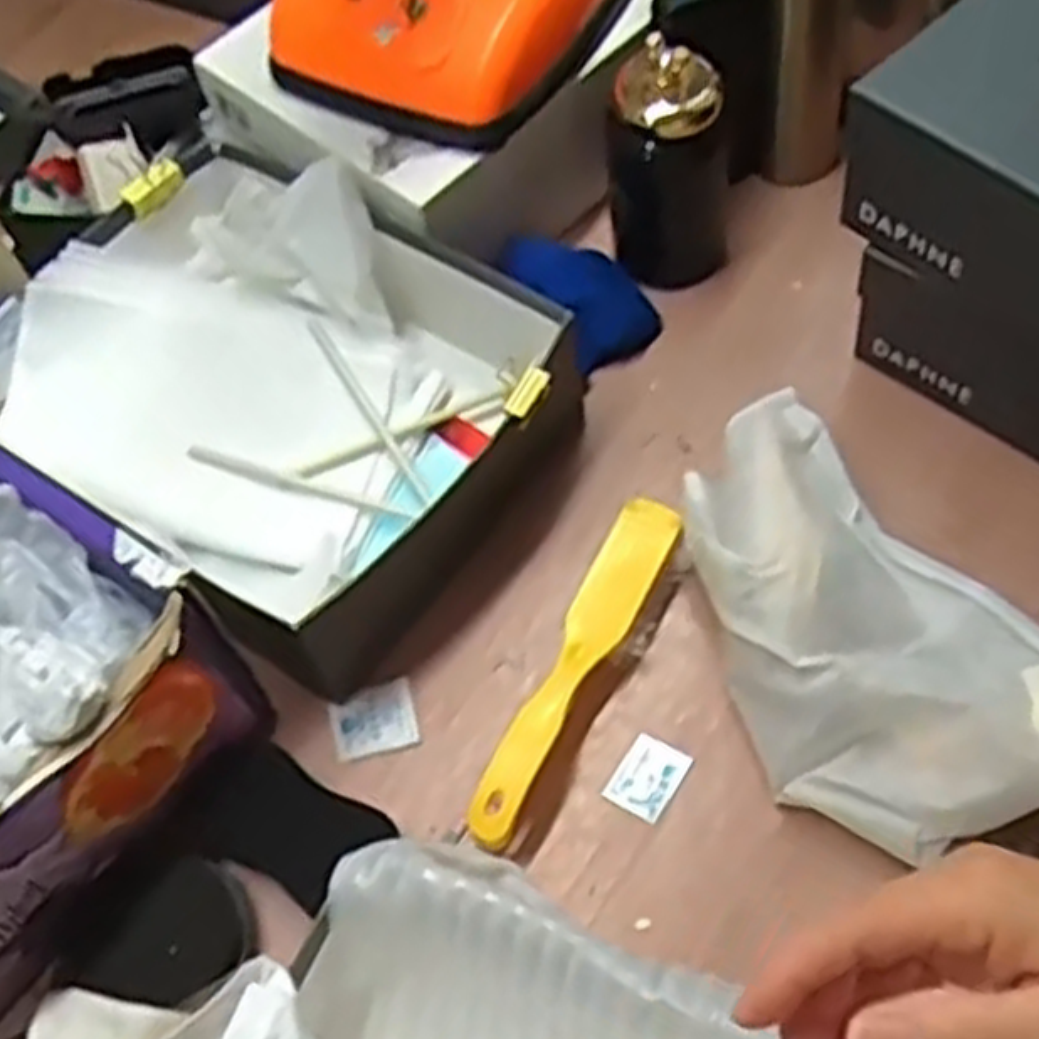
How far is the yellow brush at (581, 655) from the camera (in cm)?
70.8
